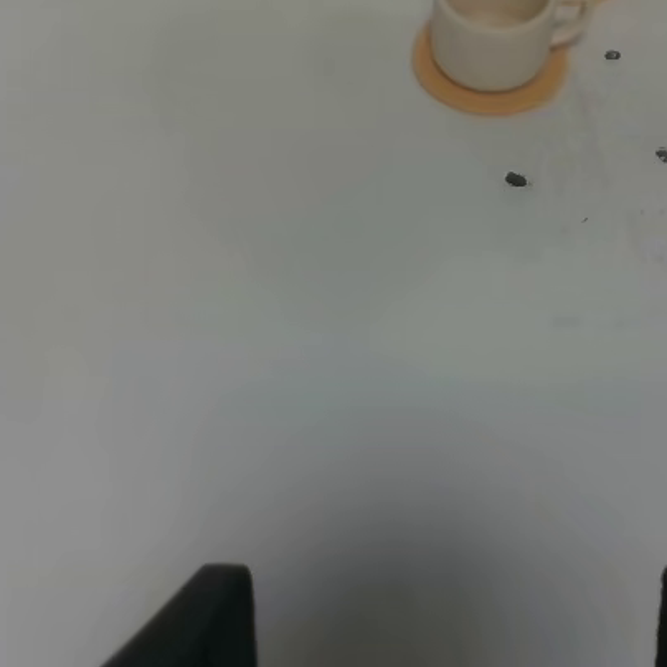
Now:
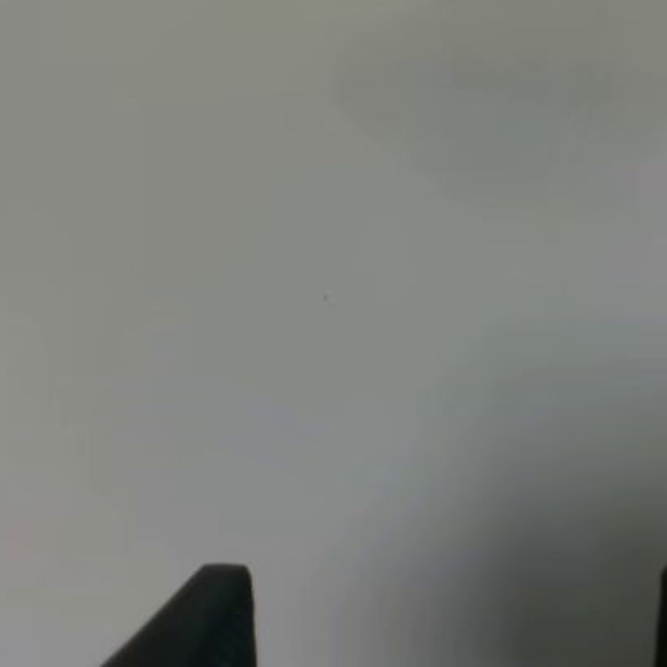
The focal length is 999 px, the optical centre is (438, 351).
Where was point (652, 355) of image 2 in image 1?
[365, 392]
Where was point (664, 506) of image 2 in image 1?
[371, 541]
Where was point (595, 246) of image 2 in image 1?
[312, 283]
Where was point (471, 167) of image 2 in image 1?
[188, 198]
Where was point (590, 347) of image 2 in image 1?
[304, 384]
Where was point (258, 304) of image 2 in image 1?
out of view
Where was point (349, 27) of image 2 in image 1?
[62, 46]
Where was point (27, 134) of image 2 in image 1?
out of view
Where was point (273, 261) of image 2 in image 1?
out of view
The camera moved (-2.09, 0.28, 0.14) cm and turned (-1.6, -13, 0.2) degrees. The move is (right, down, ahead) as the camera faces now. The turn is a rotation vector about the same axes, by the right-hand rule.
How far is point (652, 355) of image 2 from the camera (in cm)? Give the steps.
Match in image 1: (365, 392)
Lens distortion: small
With the camera's turn undone = (365, 392) rotated by (1.6, 13, -0.2) degrees = (593, 364)
Disparity in x = 593 - 652 = -59 px
Pixels from centre = 593 - 438 = 155 px
Depth = (focal length * move right - pixels from centre * move ahead) / disparity = (999 * (-2.09) - 155 * 0.14) / (-59) = (-2087.91 - 21.7) / (-59) = -2109.61 / (-59) = 35.8 cm
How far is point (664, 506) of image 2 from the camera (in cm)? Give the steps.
Match in image 1: (371, 541)
Lens distortion: small
With the camera's turn undone = (371, 541) rotated by (1.6, 13, -0.2) degrees = (600, 514)
Disparity in x = 600 - 664 = -64 px
Pixels from centre = 600 - 438 = 162 px
Depth = (focal length * move right - pixels from centre * move ahead) / disparity = (999 * (-2.09) - 162 * 0.14) / (-64) = (-2087.91 - 22.68) / (-64) = -2110.59 / (-64) = 33.0 cm
